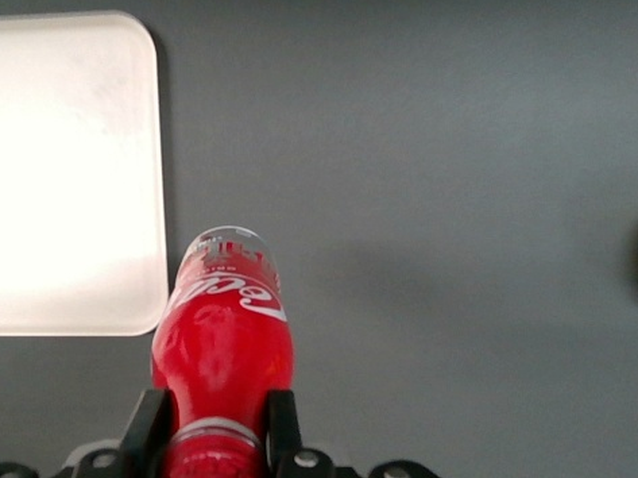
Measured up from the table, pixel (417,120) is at 0.000 metres.
